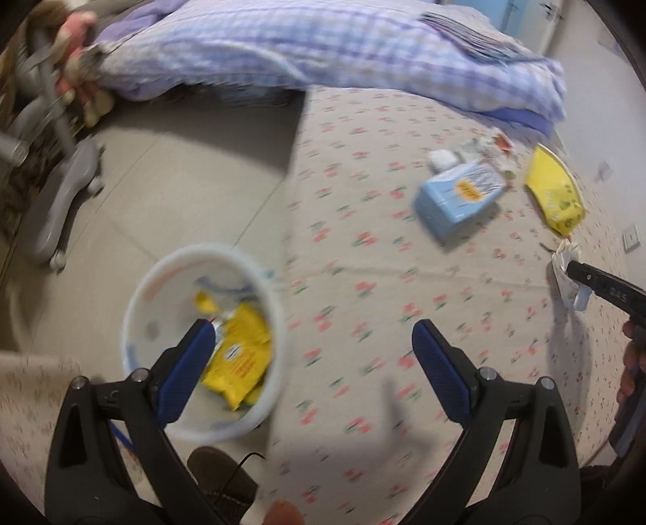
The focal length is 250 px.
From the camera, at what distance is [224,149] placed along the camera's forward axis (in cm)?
70.6

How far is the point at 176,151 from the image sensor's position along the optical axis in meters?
0.714

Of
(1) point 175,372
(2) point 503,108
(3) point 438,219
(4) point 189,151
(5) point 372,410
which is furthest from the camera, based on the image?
(4) point 189,151

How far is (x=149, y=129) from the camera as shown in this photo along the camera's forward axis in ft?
2.598

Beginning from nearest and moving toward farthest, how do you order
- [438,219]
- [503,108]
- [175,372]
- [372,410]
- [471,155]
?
[175,372] → [372,410] → [438,219] → [471,155] → [503,108]

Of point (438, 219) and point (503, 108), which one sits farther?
point (503, 108)

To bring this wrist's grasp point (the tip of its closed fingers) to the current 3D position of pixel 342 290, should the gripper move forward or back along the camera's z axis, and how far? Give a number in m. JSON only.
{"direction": "forward", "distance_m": 0.071}

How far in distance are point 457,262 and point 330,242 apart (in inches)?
4.80

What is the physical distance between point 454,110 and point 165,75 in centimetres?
82.5

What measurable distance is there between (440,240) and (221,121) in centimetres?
86.1

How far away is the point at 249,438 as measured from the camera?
0.393 m

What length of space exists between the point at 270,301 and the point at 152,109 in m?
1.246

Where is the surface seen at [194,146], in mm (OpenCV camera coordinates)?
(-403, -365, 720)

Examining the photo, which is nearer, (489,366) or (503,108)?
(489,366)

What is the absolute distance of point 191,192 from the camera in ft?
2.088

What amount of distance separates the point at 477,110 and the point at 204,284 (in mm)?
501

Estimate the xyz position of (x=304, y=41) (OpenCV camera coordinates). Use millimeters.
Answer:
(-19, -427, 362)

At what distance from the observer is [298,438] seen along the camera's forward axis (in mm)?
153

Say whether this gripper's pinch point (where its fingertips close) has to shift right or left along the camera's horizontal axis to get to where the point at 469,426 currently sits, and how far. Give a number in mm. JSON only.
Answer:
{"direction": "right", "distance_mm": 43}

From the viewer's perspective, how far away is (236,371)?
0.266 m

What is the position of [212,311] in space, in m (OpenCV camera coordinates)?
(-0.122, 0.070, 0.279)

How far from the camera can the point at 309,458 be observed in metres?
0.144

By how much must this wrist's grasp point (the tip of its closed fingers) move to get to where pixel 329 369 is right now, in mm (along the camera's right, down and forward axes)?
(12, 54, 46)

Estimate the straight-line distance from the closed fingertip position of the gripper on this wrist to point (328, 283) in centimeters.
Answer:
7.6

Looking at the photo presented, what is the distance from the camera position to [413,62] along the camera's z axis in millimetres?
298

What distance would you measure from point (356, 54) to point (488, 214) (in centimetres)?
36.3

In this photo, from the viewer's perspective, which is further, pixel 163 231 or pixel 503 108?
pixel 163 231
